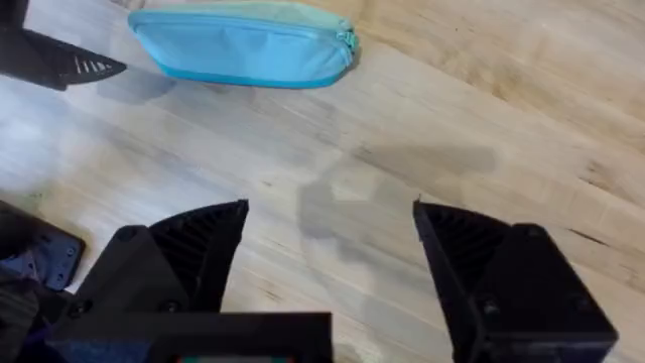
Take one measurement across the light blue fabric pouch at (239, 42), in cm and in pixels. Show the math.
True size ≈ 22.5 cm
Opposite edges: (137, 37), (357, 48)
Apparent size = sqrt((357 - 137)^2 + (48 - 37)^2) = 220 px
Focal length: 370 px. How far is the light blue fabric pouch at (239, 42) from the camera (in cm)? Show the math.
Distance from the camera = focal length * true size / apparent size = 370 * 22.5 / 220 = 37.8 cm
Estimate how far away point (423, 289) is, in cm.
45.3
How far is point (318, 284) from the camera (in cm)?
45.9
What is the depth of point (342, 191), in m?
0.451
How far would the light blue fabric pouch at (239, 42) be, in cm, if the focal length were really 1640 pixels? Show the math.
Distance from the camera = focal length * true size / apparent size = 1640 * 22.5 / 220 = 167.7 cm
